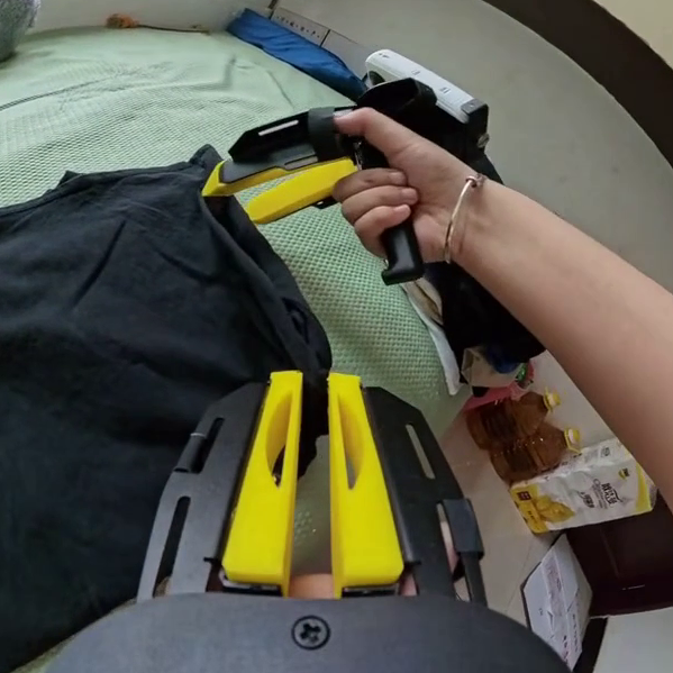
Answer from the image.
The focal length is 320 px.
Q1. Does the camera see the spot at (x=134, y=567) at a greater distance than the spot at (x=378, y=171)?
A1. No

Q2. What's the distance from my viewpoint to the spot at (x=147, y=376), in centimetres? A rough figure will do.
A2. Approximately 19 cm

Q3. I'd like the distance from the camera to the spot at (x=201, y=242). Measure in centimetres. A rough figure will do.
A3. Approximately 27 cm

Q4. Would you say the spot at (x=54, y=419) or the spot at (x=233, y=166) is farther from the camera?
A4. The spot at (x=233, y=166)

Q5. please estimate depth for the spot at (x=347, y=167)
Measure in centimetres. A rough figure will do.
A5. Approximately 21 cm

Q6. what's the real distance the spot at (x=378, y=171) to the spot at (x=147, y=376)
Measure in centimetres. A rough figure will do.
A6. Approximately 21 cm

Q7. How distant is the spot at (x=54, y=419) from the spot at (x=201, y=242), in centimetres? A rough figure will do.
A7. Approximately 19 cm

